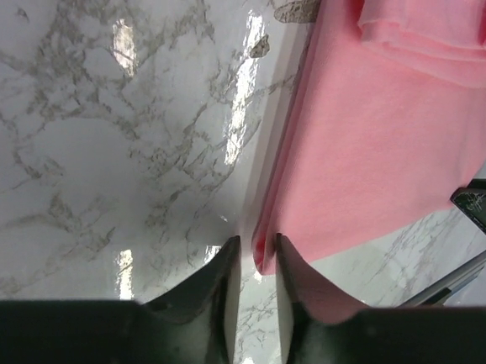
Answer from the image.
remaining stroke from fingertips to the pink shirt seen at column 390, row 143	5.7 centimeters
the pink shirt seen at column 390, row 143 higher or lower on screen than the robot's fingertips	higher
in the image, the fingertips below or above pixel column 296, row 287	above
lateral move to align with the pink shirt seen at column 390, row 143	7.2 centimeters to the right
